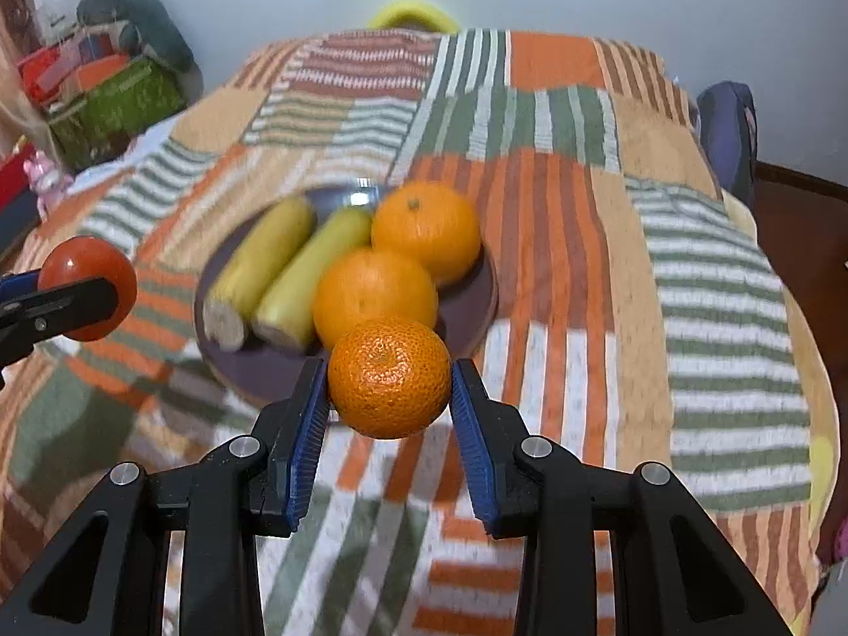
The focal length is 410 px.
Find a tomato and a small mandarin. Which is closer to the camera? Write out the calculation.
Tomato: at (87, 268), depth ≈ 13.7 cm
Small mandarin: at (390, 375), depth ≈ 10.5 cm
Compare the depths: 10.5 < 13.7
Closer to the camera: small mandarin
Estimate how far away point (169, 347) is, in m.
0.244
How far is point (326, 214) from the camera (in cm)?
30.1
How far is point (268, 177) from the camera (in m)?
0.384
